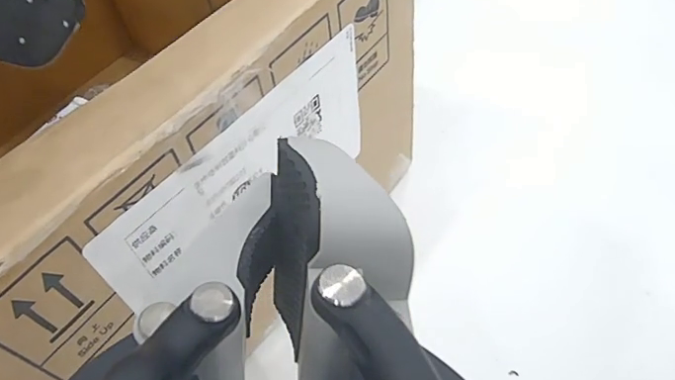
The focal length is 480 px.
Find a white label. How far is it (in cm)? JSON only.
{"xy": [221, 148], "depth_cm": 16.0}
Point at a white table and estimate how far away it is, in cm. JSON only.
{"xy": [656, 166], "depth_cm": 27.2}
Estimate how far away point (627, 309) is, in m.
0.228
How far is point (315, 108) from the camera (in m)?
0.190
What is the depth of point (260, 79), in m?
0.158
